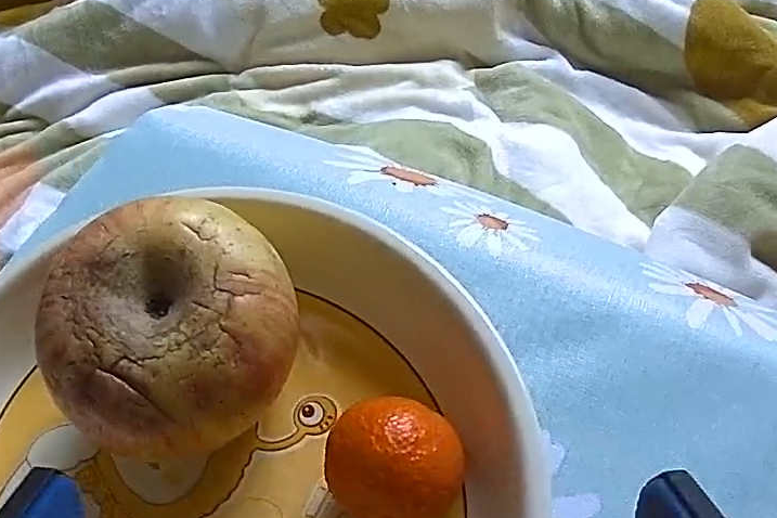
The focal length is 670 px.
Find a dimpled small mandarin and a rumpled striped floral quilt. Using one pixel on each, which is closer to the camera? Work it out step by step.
Dimpled small mandarin: pixel (396, 465), depth ≈ 15.6 cm
Rumpled striped floral quilt: pixel (462, 3), depth ≈ 54.0 cm
Comparison: 15.6 < 54.0
Closer to the camera: dimpled small mandarin
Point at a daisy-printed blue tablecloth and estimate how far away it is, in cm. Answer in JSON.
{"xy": [733, 418], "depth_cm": 18.2}
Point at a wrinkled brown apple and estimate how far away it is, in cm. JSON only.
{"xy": [165, 341], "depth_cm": 15.2}
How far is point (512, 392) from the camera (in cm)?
16.1
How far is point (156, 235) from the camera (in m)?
0.16
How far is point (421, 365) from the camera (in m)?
0.19
